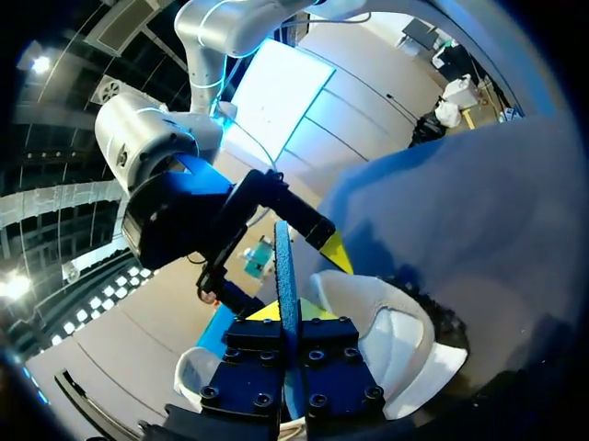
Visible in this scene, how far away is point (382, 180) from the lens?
41.5cm

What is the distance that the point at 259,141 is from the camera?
159.6 centimetres

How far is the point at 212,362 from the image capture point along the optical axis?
0.114 meters

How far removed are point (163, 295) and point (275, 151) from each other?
215.7 centimetres

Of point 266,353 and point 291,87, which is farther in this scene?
point 291,87

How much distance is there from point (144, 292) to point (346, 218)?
249.3 centimetres

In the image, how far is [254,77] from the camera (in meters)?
1.261

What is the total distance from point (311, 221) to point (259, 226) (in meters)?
2.300

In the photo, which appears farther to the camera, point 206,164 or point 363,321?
point 206,164

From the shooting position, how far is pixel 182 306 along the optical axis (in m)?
2.013

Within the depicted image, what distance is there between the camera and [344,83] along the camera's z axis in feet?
5.641

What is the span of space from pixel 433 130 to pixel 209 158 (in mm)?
2174

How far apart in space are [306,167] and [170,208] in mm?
2094

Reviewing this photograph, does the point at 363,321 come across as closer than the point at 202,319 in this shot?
Yes

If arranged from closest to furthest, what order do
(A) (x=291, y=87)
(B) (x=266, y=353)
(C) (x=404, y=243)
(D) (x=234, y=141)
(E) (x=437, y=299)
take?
(B) (x=266, y=353) < (E) (x=437, y=299) < (C) (x=404, y=243) < (A) (x=291, y=87) < (D) (x=234, y=141)

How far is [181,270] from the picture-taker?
2.433 meters

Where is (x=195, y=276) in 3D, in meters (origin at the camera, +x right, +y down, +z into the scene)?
(-1.408, 0.739, 2.502)

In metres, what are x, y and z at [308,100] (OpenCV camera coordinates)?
(0.127, -0.996, 1.323)

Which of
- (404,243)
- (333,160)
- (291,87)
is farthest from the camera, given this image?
(333,160)

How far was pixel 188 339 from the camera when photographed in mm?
1696

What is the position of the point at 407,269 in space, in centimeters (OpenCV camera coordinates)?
(13.3, 5.2, 19.5)

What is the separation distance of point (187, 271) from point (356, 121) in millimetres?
2946

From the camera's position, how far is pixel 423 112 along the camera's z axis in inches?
66.17
